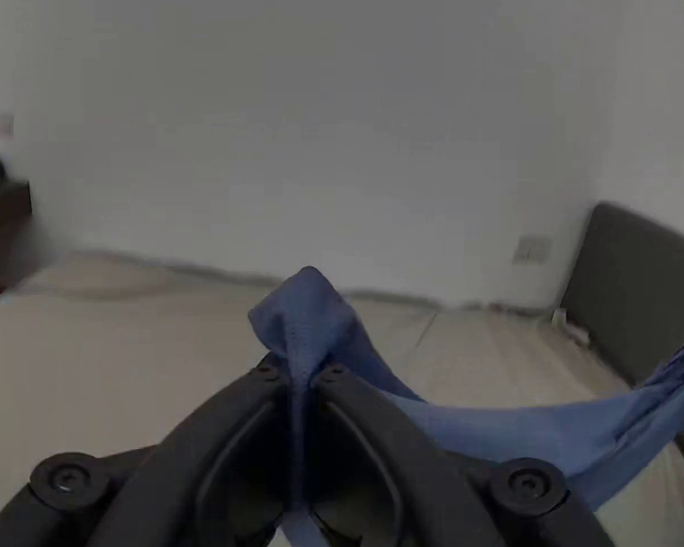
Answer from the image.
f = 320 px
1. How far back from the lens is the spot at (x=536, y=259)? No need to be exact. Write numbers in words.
One hundred twelve centimetres.
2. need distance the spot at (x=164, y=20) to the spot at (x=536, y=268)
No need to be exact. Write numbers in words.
One hundred fifty-seven centimetres.
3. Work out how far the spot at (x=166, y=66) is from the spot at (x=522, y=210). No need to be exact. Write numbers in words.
One hundred twenty-six centimetres.
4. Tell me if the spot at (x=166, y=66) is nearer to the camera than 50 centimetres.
Nope.
